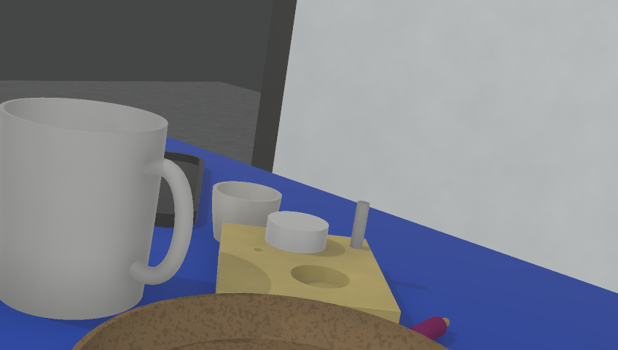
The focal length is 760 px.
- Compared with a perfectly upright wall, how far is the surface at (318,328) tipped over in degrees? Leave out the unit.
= 36
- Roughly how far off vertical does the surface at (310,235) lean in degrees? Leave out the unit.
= 0
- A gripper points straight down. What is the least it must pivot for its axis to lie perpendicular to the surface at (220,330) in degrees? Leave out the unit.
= 41
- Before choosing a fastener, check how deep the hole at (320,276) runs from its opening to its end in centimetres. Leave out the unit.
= 1
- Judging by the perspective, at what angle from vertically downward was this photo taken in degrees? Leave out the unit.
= 77
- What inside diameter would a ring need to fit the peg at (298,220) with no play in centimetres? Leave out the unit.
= 4
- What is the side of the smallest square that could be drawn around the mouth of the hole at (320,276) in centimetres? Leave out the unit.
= 4
